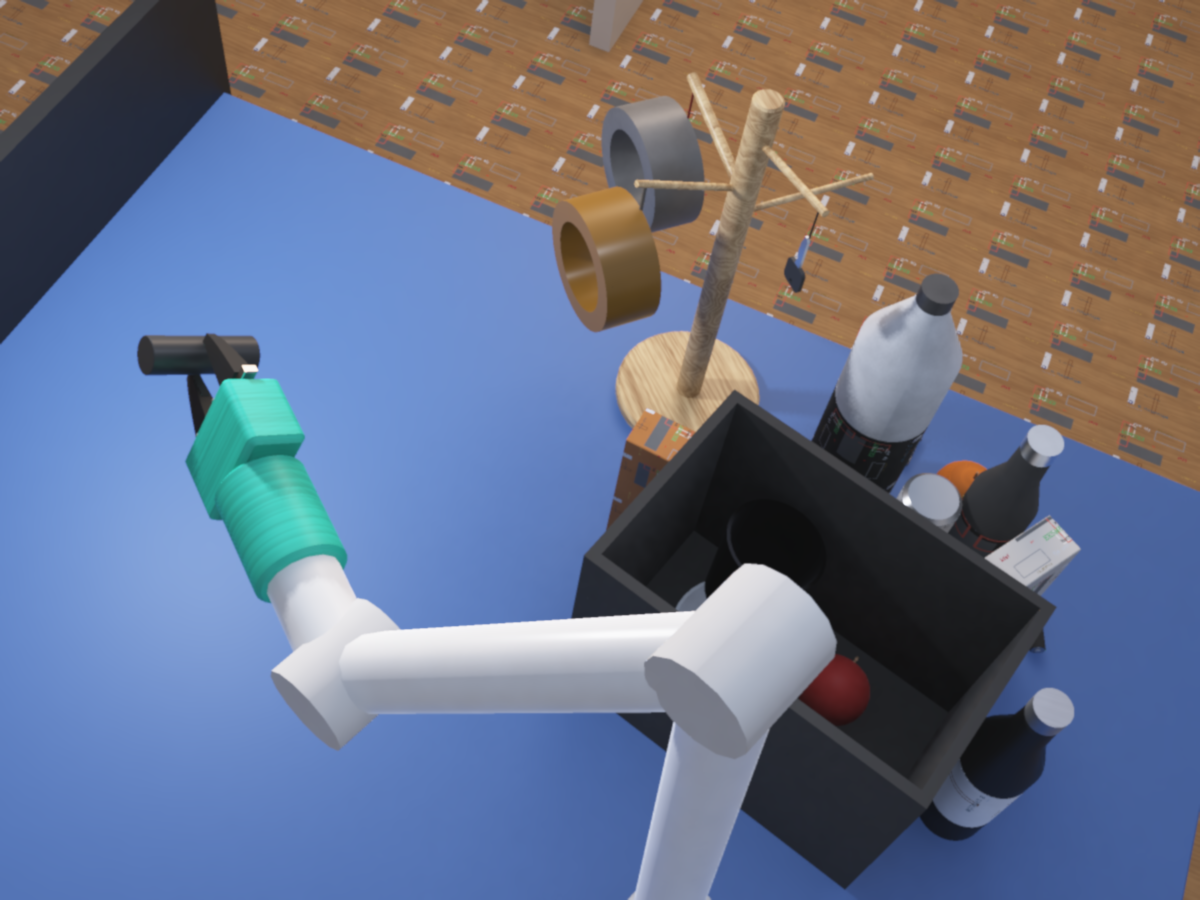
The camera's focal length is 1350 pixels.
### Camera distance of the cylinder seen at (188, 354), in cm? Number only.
88.8

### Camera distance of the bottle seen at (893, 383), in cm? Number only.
110.0

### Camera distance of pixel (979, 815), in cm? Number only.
108.3

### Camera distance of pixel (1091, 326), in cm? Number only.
248.9

